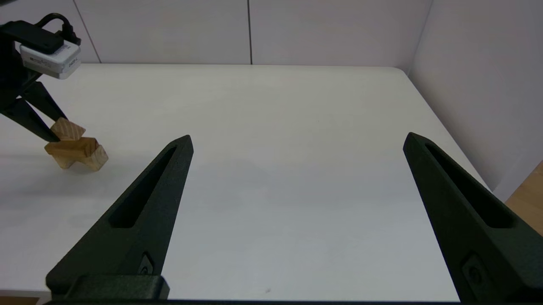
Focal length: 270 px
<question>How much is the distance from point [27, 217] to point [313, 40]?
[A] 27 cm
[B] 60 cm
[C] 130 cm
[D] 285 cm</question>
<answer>B</answer>
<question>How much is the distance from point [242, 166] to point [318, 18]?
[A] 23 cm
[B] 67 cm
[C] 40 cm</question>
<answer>C</answer>
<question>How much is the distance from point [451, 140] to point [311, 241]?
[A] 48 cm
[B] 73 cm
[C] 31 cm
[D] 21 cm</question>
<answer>C</answer>
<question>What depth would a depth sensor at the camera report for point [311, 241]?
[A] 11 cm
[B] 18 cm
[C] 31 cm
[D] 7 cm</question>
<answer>C</answer>
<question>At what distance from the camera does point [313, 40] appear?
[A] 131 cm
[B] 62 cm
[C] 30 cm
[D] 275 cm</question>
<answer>B</answer>
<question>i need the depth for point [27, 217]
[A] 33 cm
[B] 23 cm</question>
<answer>A</answer>
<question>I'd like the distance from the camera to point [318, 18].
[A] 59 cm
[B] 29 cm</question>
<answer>A</answer>
